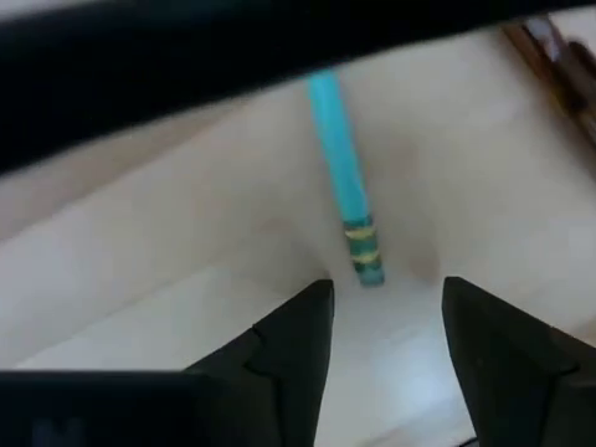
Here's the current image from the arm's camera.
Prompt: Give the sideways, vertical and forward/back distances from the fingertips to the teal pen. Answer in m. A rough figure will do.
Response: left 0.01, up 0.03, back 0.00

